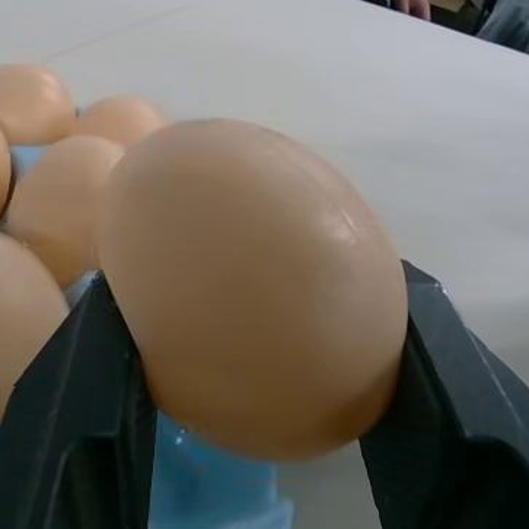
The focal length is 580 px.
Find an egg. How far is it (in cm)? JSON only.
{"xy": [254, 270], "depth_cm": 6.7}
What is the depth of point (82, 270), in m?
0.159
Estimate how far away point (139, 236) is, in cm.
7.3
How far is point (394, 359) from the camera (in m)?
0.069
